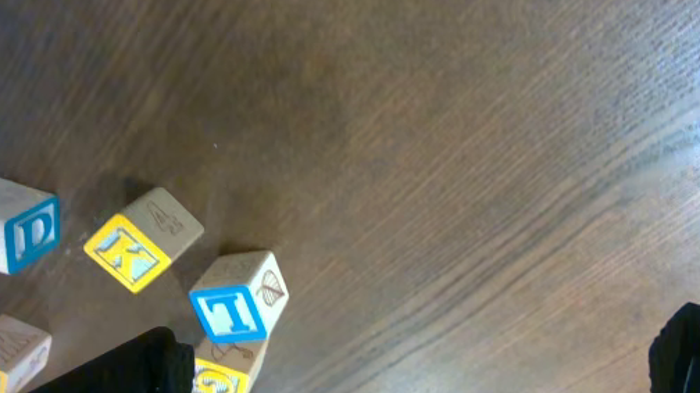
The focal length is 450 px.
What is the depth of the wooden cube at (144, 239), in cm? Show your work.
True span ≈ 3.0 cm
Opposite edges: (118, 214), (170, 265)
Apparent span = √((170 − 118)² + (265 − 214)²) = 73 px
Distance = focal length × true span / apparent span = 450 × 3.0 / 73 = 18.5 cm
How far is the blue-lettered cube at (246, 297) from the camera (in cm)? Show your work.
True span ≈ 4.5 cm
Opposite edges: (193, 304), (288, 292)
Apparent span = √((288 − 193)² + (304 − 292)²) = 96 px
Distance = focal length × true span / apparent span = 450 × 4.5 / 96 = 21.1 cm
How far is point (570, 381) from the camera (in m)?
0.24
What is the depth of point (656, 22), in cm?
16.9
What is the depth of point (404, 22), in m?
0.18
